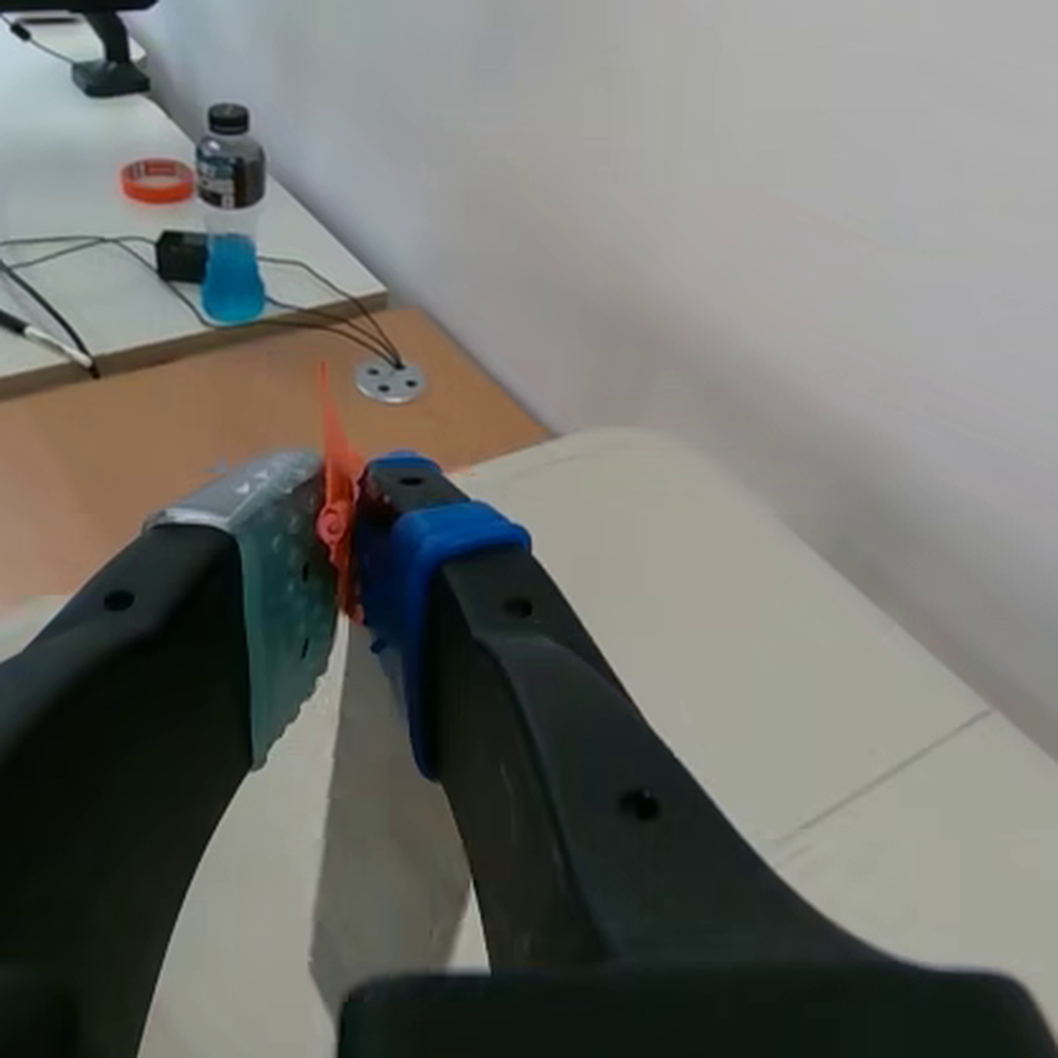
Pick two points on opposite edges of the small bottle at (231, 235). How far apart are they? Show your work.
True span ≈ 22.4 cm
Edge pixels: (231, 105), (231, 321)
Apparent span = 321 − 105 = 216 px
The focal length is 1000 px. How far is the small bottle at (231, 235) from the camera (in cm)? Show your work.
Depth = focal length × true span / apparent span = 1000 × 22.4 / 216 = 103.7 cm
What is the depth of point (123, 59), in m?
1.502
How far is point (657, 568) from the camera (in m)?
0.552
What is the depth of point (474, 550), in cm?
10.2
